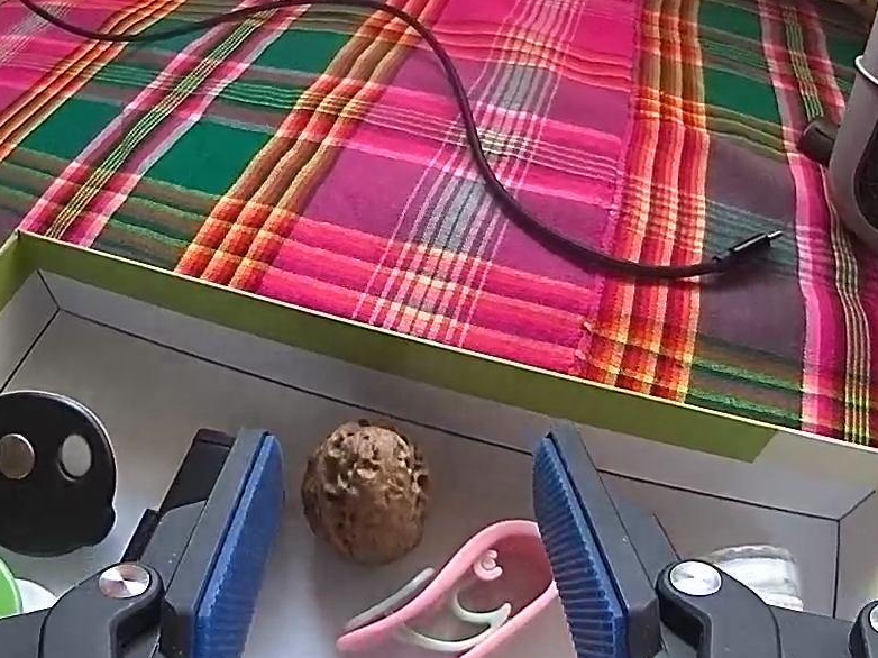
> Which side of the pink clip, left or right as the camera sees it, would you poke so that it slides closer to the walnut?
right
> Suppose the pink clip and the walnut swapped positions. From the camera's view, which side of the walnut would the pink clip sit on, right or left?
left
